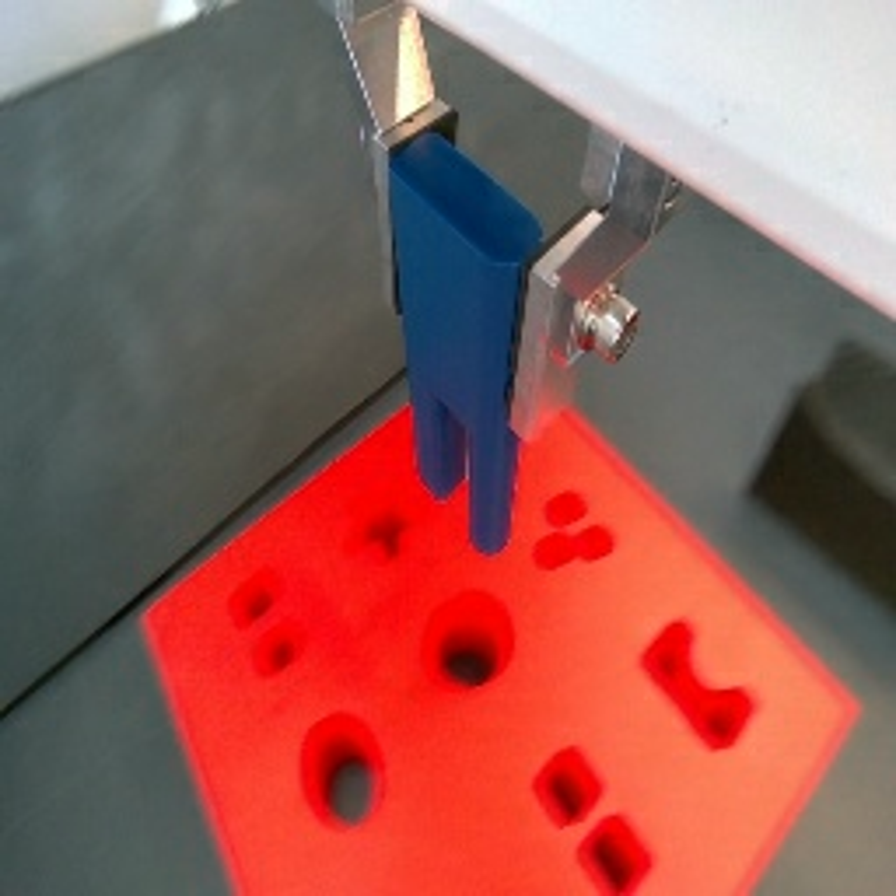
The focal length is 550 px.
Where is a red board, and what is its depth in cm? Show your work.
Position in the image: (593, 705)
Endpoints: (155, 654), (806, 654)
Size in the image = 806 − 155 = 651 px
True size ≈ 29.7 cm
Distance = focal length × true size / size in the image = 550 × 29.7 / 651 = 25.1 cm
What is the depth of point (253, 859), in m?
0.212
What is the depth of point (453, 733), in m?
0.232
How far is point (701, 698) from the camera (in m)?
0.243
